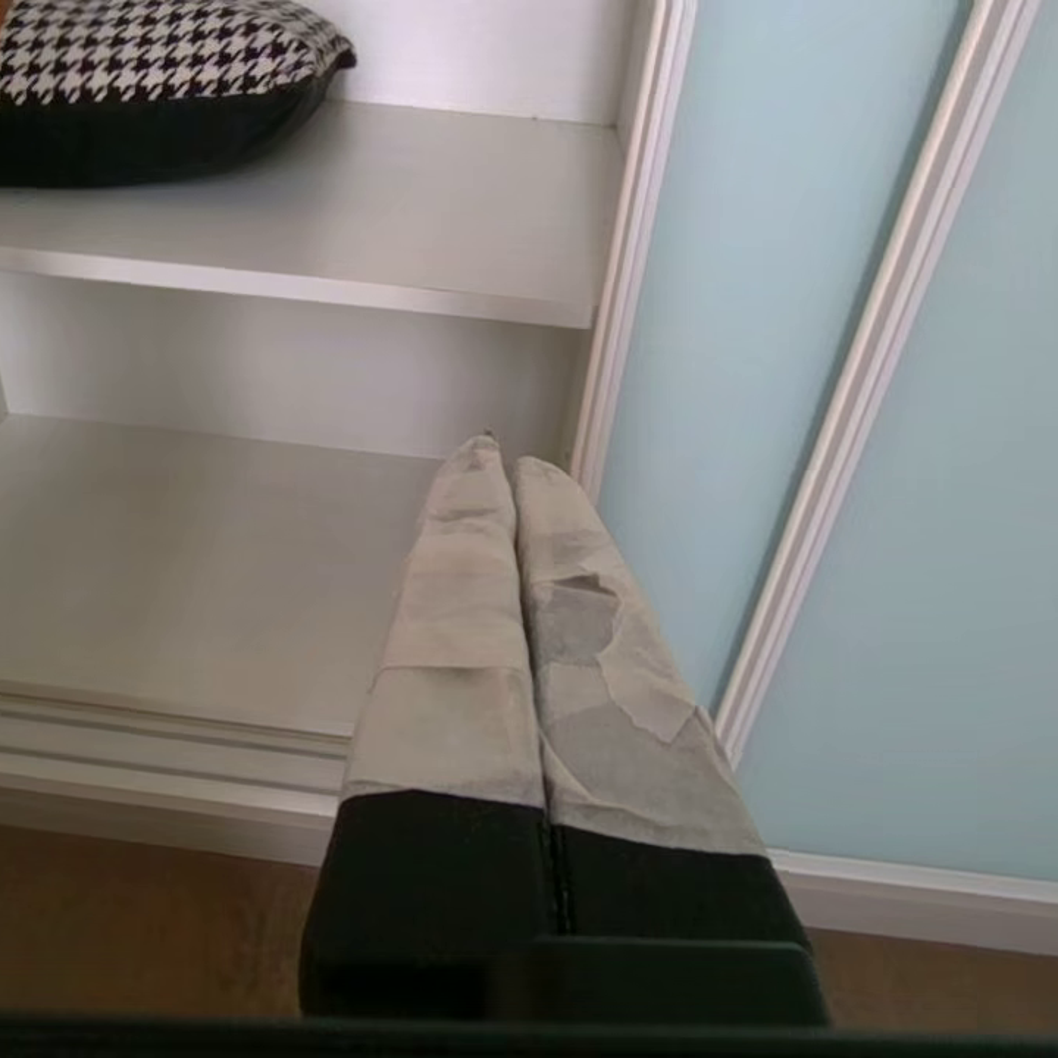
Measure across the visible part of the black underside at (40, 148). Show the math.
Real size ~ 6.1 cm
Opposite edges: (38, 106), (42, 187)
Size in the image = sqrt((42 - 38)**2 + (187 - 106)**2) = 81 px
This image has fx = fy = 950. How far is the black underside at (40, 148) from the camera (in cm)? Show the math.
Depth = focal length * real size / size in the image = 950 * 6.1 / 81 = 71.5 cm
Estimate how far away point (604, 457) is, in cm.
66.9
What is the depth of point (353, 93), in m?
1.017
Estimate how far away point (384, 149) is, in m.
0.907
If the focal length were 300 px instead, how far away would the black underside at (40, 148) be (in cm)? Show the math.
Depth = focal length * real size / size in the image = 300 * 6.1 / 81 = 22.6 cm
